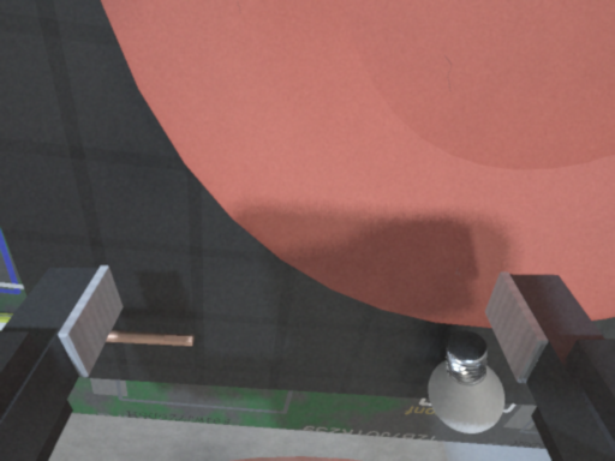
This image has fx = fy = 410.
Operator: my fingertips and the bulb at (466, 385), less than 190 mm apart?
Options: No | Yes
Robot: Yes
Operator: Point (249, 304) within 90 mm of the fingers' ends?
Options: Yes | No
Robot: Yes
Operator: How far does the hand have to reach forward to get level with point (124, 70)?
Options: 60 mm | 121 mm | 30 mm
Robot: 30 mm
